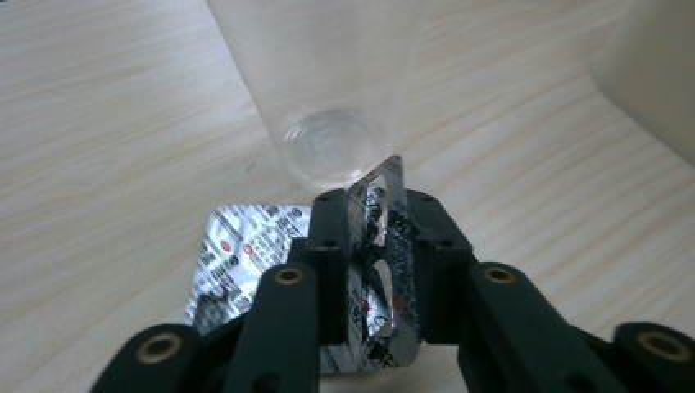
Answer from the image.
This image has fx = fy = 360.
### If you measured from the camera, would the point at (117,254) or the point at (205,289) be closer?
point at (205,289)

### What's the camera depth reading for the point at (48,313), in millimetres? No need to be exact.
125

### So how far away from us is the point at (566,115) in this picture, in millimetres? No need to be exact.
165

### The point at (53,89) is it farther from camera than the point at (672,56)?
Yep.

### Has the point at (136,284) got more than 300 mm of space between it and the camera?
Nope.

